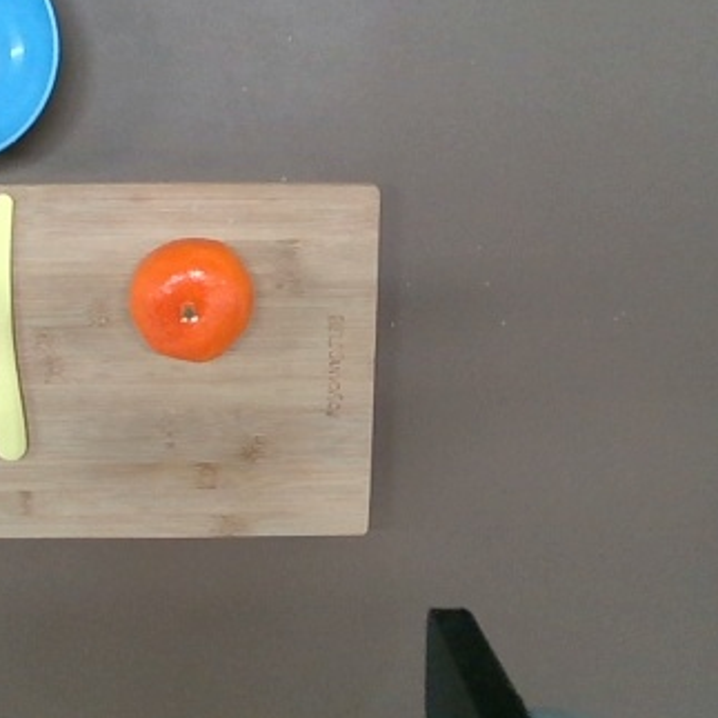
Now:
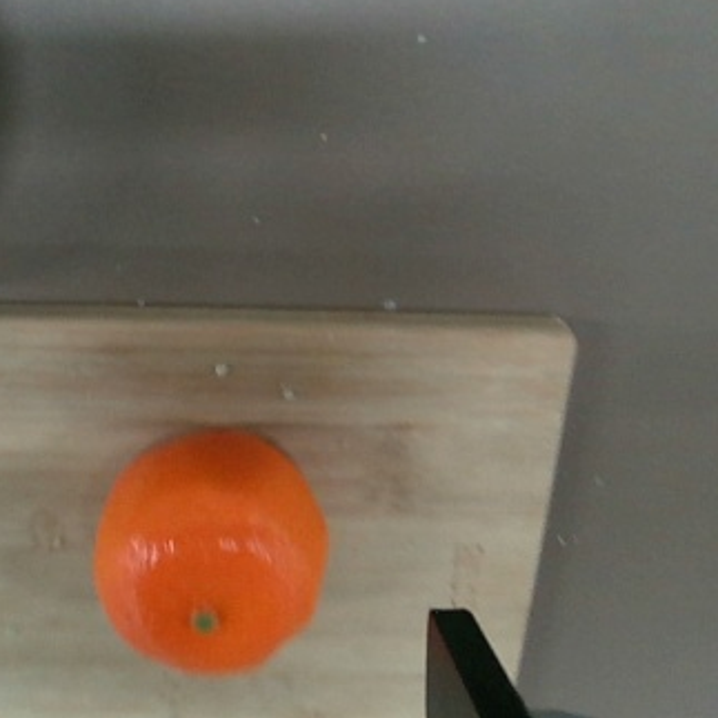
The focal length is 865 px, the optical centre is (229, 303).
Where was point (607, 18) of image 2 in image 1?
[378, 28]
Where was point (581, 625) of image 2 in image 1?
[411, 383]
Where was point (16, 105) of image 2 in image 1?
[90, 75]
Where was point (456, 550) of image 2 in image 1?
[329, 319]
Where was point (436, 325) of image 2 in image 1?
[307, 184]
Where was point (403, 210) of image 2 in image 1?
[287, 126]
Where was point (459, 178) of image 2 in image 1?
[314, 109]
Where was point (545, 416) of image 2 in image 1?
[368, 234]
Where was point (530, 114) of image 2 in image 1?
[346, 75]
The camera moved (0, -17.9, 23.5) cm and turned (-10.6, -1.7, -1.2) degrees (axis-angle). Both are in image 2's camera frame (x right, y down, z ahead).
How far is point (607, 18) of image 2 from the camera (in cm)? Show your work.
Same point in image 1: (378, 28)
Lens distortion: small
With the camera's turn undone = (378, 28) rotated by (10.6, 1.7, 1.2) degrees = (426, -160)
Disparity in x = 426 - 607 = -181 px
Pixels from centre = 426 - 229 = 197 px
Depth = (focal length * move right - pixels from centre * move ahead) / disparity = (865 * 0 - 197 * 23.5) / (-181) = (0 - 4629.5) / (-181) = -4629.5 / (-181) = 25.6 cm
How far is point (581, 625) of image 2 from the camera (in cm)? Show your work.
Same point in image 1: (411, 383)
Lens distortion: small
With the camera's turn undone = (411, 383) rotated by (10.6, 1.7, 1.2) degrees = (438, 227)
Disparity in y = 227 - 625 = -398 px
Pixels from centre = 227 - 303 = -76 px
Depth = (focal length * move down - pixels from centre * move ahead) / disparity = (865 * (-17.9) - (-76) * 23.5) / (-398) = (-15483.5 - (-1786)) / (-398) = -13697.5 / (-398) = 34.4 cm
